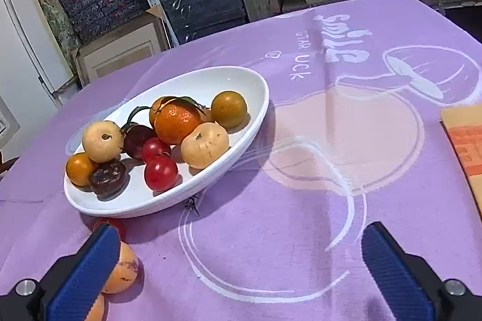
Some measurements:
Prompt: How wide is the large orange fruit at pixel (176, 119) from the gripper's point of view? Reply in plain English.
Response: That'd be about 46 millimetres.

